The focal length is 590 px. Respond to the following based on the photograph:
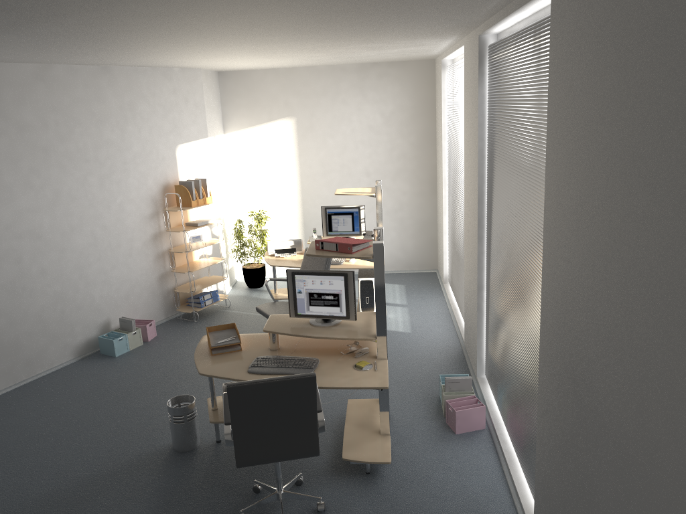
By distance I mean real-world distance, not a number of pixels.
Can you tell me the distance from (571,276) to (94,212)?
5.27m

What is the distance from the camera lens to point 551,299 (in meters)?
2.82

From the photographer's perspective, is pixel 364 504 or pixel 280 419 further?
pixel 364 504

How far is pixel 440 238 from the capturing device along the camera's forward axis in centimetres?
824

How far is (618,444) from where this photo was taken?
6.74 ft

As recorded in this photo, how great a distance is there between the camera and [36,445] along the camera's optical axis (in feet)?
15.3

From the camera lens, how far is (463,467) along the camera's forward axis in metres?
4.10

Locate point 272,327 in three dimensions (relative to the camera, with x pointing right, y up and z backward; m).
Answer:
(-0.52, -0.53, -4.42)

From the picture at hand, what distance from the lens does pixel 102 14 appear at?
3.10 meters

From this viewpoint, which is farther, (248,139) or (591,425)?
(248,139)

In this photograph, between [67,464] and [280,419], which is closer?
[280,419]

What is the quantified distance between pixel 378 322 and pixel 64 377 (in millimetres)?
3548

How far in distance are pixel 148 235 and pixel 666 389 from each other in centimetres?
621

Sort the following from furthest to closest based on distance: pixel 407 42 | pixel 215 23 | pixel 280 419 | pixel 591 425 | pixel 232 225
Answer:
pixel 232 225
pixel 407 42
pixel 215 23
pixel 280 419
pixel 591 425

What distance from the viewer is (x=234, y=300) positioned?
7956 millimetres

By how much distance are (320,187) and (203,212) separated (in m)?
1.77

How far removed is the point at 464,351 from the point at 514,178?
2.56 metres

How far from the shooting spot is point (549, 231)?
2.82m

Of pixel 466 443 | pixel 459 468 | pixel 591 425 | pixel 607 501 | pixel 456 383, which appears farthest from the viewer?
pixel 456 383

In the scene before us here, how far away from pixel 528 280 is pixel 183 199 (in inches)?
185

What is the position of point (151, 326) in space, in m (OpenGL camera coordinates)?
(-2.17, -0.79, -6.73)

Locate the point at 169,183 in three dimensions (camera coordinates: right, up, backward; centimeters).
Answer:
(-210, 89, -719)

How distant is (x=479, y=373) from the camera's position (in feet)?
17.3
